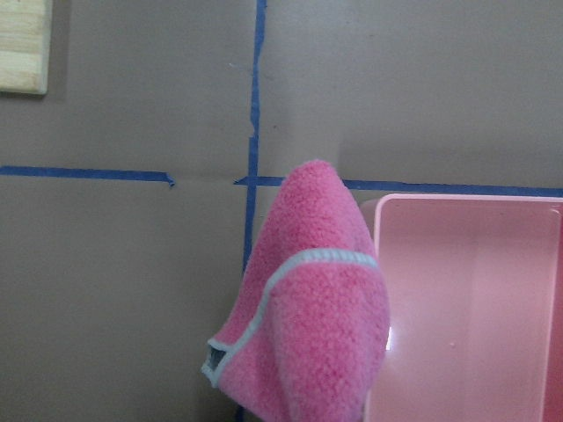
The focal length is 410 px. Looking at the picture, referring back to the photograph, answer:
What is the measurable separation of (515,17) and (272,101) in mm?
275

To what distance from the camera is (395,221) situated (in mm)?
437

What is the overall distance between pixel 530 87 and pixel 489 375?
320 millimetres

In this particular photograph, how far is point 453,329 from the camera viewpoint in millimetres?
447

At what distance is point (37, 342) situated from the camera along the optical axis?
0.431 meters

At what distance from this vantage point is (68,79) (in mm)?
414

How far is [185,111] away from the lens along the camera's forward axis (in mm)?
422

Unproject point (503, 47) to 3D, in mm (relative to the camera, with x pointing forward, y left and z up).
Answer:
(433, -236, 173)

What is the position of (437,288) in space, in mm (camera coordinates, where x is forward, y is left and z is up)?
(444, -169, -86)

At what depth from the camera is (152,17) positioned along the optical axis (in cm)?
41.4

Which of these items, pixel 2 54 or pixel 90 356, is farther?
pixel 90 356

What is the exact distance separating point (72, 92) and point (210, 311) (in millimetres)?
268

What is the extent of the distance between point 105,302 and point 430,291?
35.0 centimetres

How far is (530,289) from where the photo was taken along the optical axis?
450 mm

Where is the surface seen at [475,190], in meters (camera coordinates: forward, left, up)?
(0.442, -0.209, 0.021)

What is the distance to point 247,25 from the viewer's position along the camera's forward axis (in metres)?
0.419

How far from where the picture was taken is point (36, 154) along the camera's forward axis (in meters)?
0.418

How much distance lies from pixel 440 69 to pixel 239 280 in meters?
0.310

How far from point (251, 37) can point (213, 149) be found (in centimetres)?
12.1

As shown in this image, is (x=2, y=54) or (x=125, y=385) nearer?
(x=2, y=54)
